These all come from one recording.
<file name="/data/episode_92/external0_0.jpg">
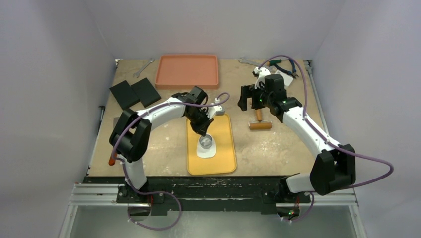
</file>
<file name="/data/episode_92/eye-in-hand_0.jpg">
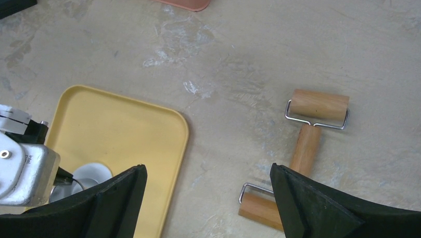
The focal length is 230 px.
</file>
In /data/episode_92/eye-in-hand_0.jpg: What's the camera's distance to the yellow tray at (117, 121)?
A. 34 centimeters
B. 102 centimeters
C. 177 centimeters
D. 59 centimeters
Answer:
A.
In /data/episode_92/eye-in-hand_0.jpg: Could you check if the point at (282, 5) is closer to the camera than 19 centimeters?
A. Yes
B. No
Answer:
B.
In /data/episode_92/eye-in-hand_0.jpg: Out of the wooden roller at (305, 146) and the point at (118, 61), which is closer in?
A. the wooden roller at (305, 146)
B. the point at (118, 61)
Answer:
A.
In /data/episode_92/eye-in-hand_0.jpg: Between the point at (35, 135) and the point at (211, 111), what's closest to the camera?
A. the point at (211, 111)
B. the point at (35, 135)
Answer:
B.
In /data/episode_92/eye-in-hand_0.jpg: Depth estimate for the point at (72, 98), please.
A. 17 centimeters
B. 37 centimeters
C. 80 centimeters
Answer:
B.
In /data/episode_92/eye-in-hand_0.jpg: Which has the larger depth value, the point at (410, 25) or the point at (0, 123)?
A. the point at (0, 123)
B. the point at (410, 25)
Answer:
B.
